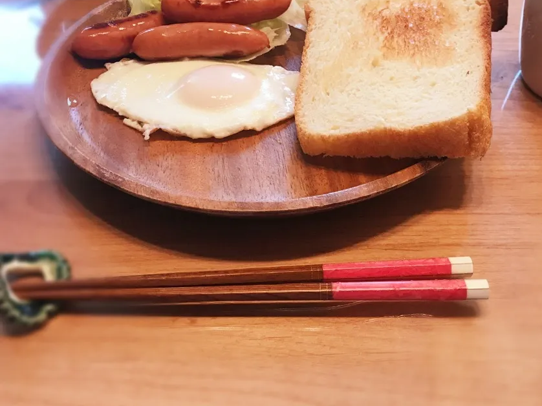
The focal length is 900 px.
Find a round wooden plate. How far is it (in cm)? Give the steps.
Pixel: (201, 161)
Edge pixels: (36, 103), (421, 174)
Size in pixels = sqrt((421 - 36)^2 + (174 - 103)^2) = 391 px
Real size: about 20.1 cm
Distance = focal length * real size / size in pixels = 900 * 20.1 / 391 = 46.3 cm
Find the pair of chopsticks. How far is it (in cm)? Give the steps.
Pixel: (276, 282)
Edge pixels: (11, 289), (486, 282)
Size in pixels = sqrt((486 - 11)^2 + (289 - 282)^2) = 475 px
Real size: about 22.0 cm
Distance = focal length * real size / size in pixels = 900 * 22.0 / 475 = 41.7 cm
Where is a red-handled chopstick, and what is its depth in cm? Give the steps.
Pixel: (281, 292)
Edge pixels: (32, 295), (487, 289)
Size in pixels = sqrt((487 - 32)^2 + (295 - 289)^2) = 455 px
Real size: about 21.0 cm
Distance = focal length * real size / size in pixels = 900 * 21.0 / 455 = 41.5 cm
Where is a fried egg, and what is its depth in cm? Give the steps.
Pixel: (197, 96)
Edge pixels: (92, 92), (294, 98)
Size in pixels = sqrt((294 - 92)^2 + (98 - 92)^2) = 202 px
Real size: about 11.2 cm
Distance = focal length * real size / size in pixels = 900 * 11.2 / 202 = 49.9 cm
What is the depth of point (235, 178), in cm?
45.6
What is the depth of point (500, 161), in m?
0.506
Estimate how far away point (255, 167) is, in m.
0.464
